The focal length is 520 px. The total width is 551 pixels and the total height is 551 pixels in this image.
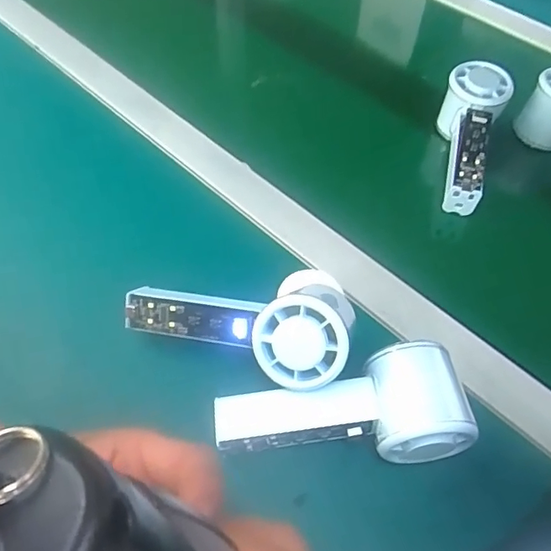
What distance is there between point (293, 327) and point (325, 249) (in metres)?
0.14

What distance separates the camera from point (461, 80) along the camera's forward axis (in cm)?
47.3

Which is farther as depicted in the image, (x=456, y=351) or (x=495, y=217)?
(x=495, y=217)

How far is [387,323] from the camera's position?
38.5cm

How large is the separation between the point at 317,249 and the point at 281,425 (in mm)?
169

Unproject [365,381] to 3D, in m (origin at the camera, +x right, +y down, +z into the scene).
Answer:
(0.055, 0.065, 0.317)

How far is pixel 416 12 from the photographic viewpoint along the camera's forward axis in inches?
29.35

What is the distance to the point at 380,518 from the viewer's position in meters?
0.31

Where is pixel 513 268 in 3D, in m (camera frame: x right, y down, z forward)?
(0.271, -0.008, 0.588)

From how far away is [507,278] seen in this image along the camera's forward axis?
1.949ft

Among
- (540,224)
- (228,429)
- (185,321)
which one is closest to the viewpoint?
(228,429)

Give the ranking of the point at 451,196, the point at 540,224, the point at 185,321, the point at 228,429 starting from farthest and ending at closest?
the point at 540,224
the point at 451,196
the point at 185,321
the point at 228,429

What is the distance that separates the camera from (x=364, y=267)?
0.42 metres

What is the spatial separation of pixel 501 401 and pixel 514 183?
0.28 meters

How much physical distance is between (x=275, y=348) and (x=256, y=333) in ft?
0.05

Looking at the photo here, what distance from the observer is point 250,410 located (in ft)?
1.03

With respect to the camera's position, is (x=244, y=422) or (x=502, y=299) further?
(x=502, y=299)

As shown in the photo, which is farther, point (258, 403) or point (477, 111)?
point (477, 111)

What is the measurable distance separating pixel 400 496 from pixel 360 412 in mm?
61

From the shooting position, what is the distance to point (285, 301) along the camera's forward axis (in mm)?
306

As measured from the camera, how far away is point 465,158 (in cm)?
44.2

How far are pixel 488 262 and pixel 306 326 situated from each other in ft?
1.23

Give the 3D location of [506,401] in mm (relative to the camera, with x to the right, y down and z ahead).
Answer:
(158, 86, 352)
